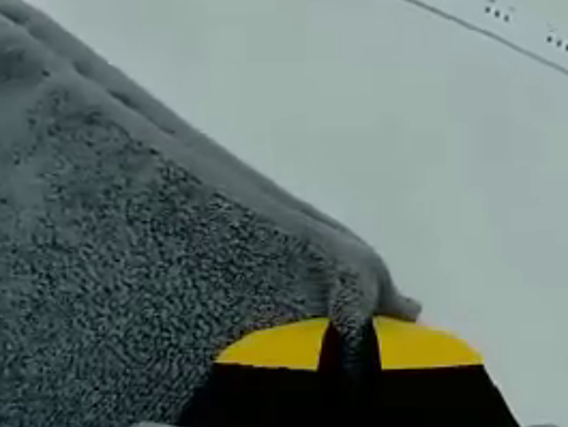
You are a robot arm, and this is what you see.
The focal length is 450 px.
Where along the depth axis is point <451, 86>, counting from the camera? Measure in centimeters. 19.3 centimeters
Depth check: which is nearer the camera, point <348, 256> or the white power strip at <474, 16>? point <348, 256>
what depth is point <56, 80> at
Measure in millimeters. 176 millimeters
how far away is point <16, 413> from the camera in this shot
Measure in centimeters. 10.5 centimeters
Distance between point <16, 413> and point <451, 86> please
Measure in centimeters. 21.3 centimeters
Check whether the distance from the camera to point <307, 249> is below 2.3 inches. no
